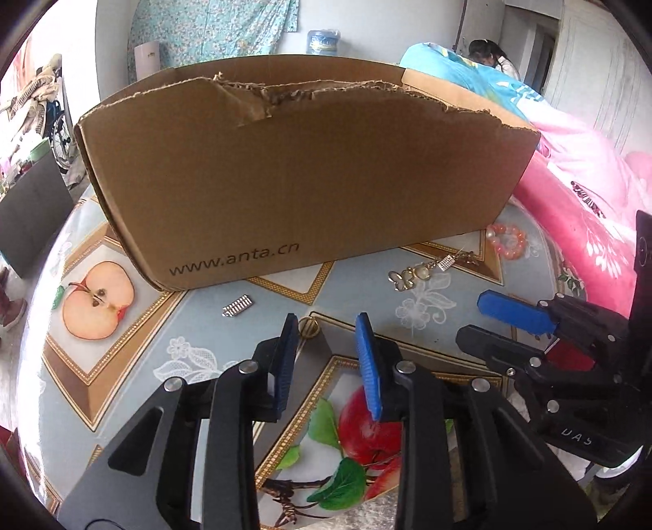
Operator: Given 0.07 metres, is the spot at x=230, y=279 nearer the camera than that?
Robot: No
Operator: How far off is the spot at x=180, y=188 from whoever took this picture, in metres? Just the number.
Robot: 0.088
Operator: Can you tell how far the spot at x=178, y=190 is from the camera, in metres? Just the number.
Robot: 0.088
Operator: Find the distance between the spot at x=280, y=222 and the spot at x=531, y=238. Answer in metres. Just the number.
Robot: 0.269
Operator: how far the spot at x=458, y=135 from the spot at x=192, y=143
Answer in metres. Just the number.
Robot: 0.131
